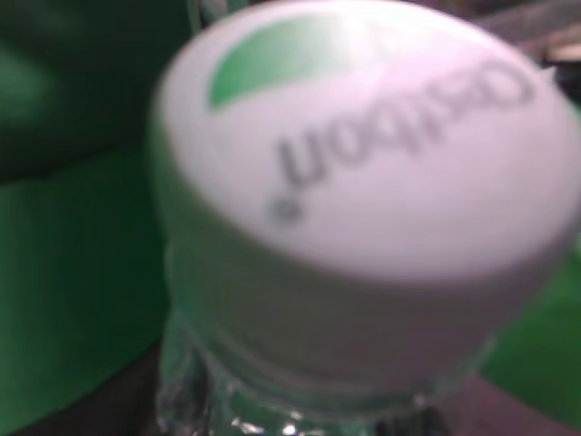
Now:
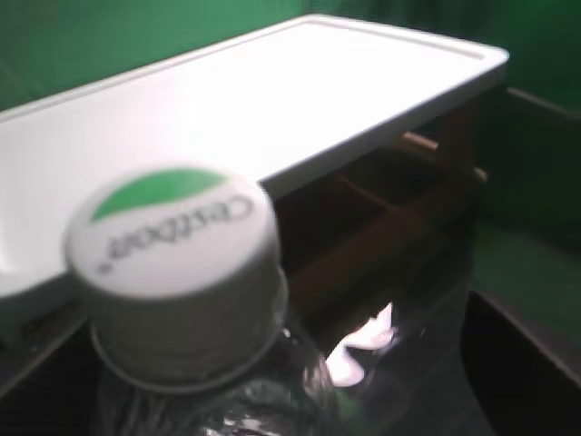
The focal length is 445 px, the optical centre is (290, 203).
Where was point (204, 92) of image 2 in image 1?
out of view
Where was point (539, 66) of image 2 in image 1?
out of view
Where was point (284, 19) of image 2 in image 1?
out of view
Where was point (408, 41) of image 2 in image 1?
out of view
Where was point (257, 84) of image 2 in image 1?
out of view
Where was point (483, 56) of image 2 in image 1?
out of view
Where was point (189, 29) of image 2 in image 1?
out of view
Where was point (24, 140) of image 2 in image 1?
out of view
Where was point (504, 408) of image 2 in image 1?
on the gripper
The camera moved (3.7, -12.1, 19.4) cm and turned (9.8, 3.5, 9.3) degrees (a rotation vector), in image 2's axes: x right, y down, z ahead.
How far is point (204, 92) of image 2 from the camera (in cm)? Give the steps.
In image 1: out of view, so can't triangulate
Depth ≈ 35.2 cm
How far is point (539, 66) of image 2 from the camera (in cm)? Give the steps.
In image 1: out of view, so can't triangulate
Depth ≈ 48.6 cm
